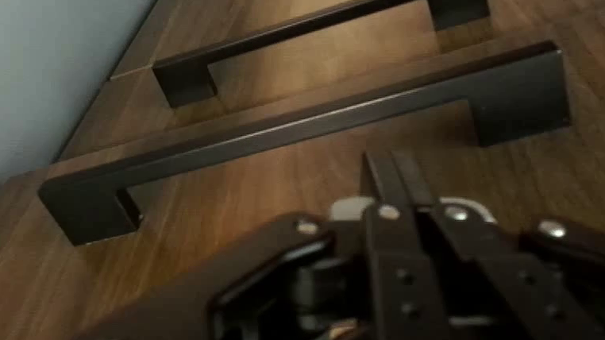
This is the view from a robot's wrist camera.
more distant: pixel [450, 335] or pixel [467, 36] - pixel [467, 36]
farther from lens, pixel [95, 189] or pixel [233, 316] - pixel [95, 189]
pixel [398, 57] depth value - 0.353 m
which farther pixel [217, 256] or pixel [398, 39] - pixel [398, 39]
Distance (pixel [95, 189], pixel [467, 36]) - 0.232 m
